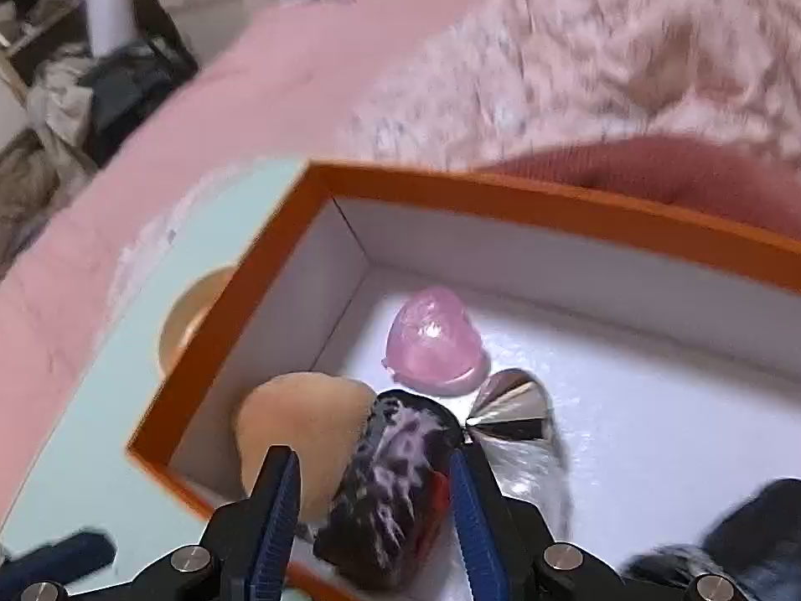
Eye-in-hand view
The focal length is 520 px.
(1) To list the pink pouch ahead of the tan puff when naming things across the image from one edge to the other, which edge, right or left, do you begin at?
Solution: Right
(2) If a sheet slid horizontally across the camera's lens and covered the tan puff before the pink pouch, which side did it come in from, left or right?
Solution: Left
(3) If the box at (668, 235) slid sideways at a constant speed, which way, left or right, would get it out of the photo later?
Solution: Left
